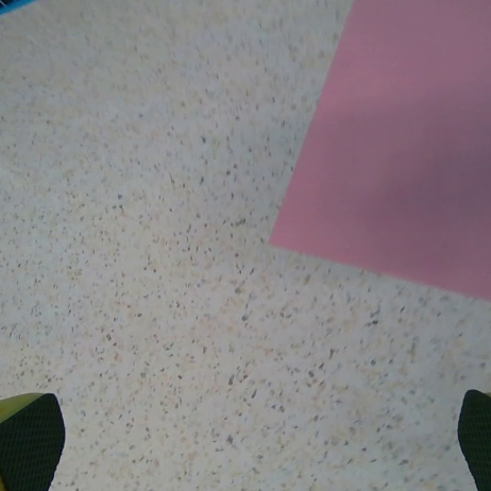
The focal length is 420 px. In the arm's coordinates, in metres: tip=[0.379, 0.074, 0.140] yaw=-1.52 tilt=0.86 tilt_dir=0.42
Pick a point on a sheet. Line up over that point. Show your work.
Sheet: at (456, 138)
Spot straight below the gripper: (364, 406)
Offset right in the picture ≈ 0.064 m
Offset up in the picture ≈ 0.136 m
Picture right, in the arm's axes = (cos(yaw), sin(yaw)) = (cos(-1.52), sin(-1.52)) = (0.051, -0.999)
Picture up, in the arm's axes = (-sin(yaw), cos(yaw)) = (0.999, 0.051)
Move = offset right · picture right + offset up · picture up = 0.064 · (0.051, -0.999) + 0.136 · (0.999, 0.051) = (0.139, -0.057) m
Goal = tip + move = (0.379, 0.074) + (0.139, -0.057) = (0.518, 0.017) m
Length of the move = √(0.139² + (-0.057)²) = 0.150 m
Lined up before moving (within 0.02 m)? 0.150 ≥ 0.02, so no
